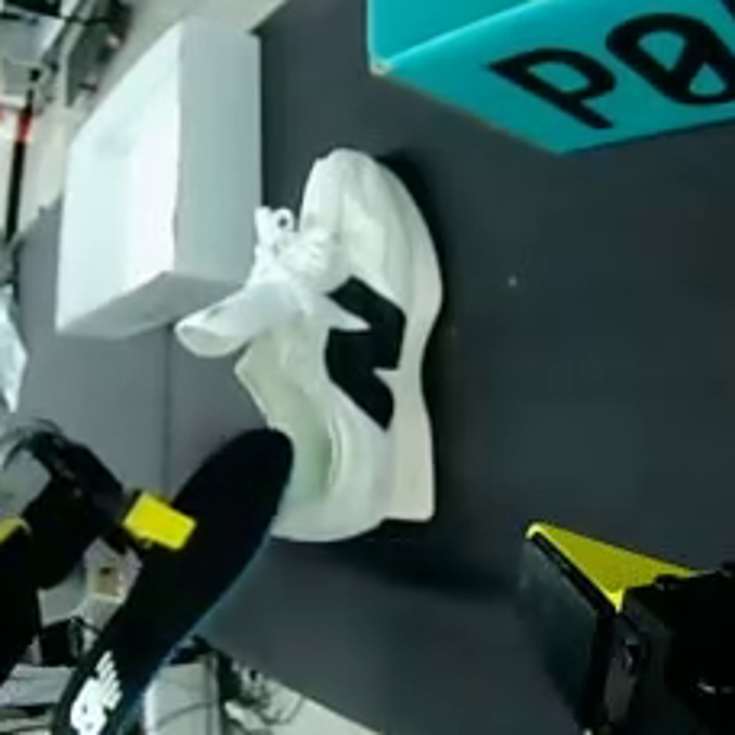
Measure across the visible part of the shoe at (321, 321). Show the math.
Real span ≈ 25.0 cm
Edges: (268, 209), (416, 517)
Span in pixels = √((416 - 268)² + (517 - 209)²) = 342 px
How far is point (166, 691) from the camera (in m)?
1.861
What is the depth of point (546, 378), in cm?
40.0
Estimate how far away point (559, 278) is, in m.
0.399
